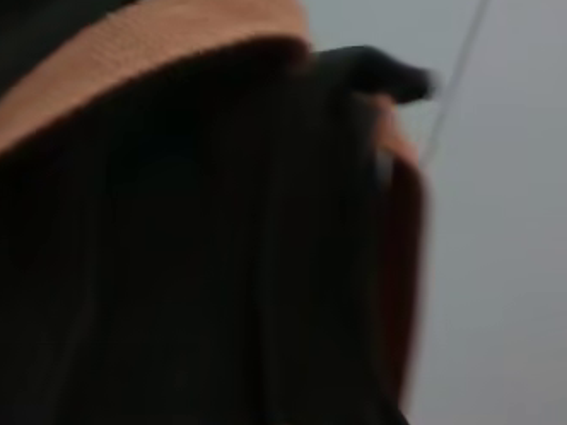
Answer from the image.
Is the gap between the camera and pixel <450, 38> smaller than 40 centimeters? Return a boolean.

False

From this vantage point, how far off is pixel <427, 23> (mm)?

716 millimeters

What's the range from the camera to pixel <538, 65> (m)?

0.645 meters

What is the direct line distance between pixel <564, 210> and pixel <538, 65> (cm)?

9.8 centimeters

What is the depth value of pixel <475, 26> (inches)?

27.1 inches

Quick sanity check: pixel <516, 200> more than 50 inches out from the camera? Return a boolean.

False

